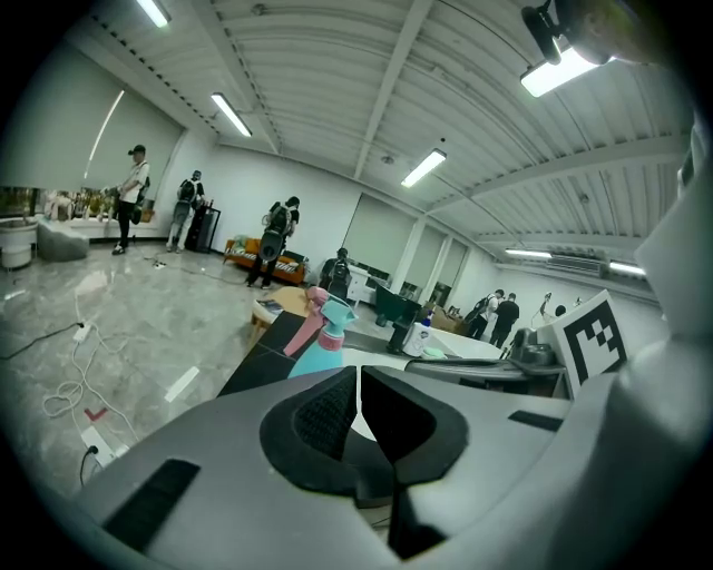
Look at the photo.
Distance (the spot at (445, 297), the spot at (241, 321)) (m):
4.83
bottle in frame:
yes
